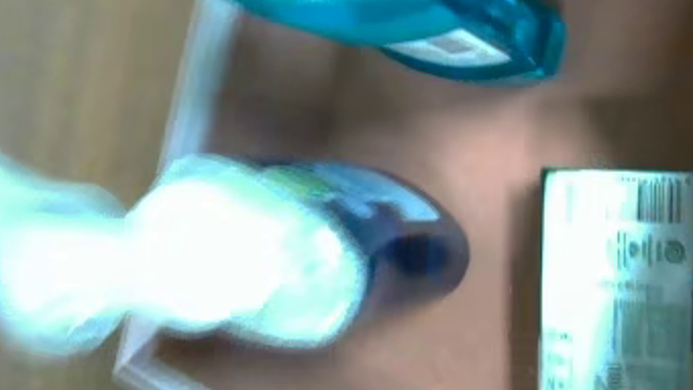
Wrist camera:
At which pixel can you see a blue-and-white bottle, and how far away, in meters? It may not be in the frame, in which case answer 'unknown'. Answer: (276, 244), 0.19 meters
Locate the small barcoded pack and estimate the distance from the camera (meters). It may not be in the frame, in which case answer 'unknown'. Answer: (616, 295), 0.22 meters
